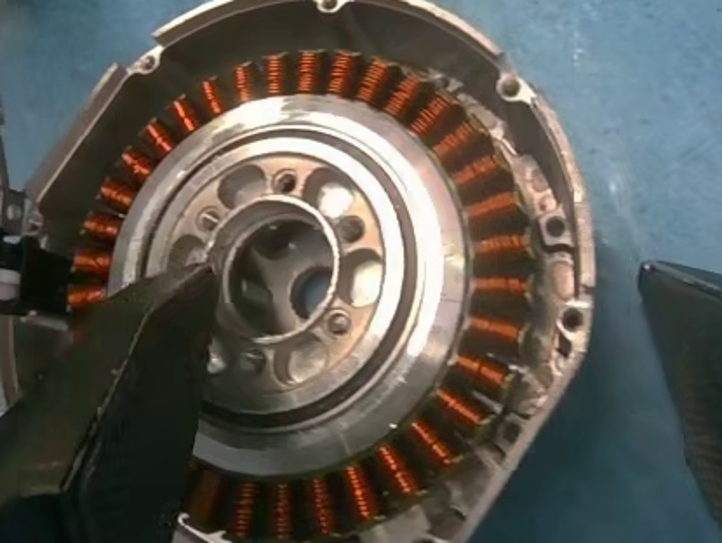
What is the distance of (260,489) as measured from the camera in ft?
0.351

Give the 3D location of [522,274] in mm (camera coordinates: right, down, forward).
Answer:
(24, 0, 104)

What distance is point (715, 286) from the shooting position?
0.083m

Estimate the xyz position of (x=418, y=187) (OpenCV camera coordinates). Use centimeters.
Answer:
(0.9, -1.4, 10.9)

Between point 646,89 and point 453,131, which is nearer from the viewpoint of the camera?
point 453,131

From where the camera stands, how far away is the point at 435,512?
0.327ft

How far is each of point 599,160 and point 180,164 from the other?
0.081 metres

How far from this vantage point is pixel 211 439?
0.110m

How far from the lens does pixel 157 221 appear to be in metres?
0.117

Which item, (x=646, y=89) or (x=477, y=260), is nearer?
(x=477, y=260)

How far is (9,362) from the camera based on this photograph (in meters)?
0.114

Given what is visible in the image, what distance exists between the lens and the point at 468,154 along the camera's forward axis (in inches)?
4.31

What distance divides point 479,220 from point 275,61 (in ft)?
0.145

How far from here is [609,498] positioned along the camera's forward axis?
0.121 m

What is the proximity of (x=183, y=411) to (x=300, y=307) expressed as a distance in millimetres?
34

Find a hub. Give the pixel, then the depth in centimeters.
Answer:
(301, 279), 12.0 centimeters

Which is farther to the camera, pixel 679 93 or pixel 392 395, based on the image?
pixel 679 93

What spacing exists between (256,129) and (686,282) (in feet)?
0.230
